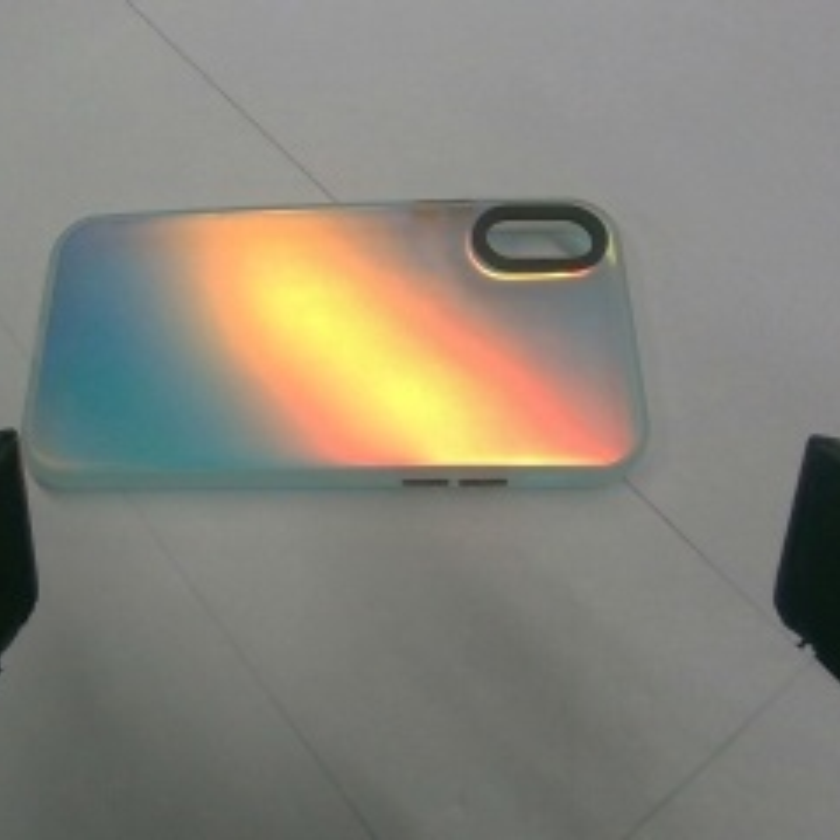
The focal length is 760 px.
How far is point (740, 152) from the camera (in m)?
0.204
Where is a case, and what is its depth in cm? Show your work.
Position in the image: (344, 351)
Edge pixels: (39, 346), (634, 342)
Size in pixels = √((634 − 39)² + (346 − 342)²) = 595 px
Real size ≈ 14.6 cm
Distance from the camera = focal length × real size / size in pixels = 760 × 14.6 / 595 = 18.6 cm
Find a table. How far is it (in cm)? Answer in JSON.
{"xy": [817, 159], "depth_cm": 20.1}
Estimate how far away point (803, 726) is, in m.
0.153
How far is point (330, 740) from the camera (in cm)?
16.2
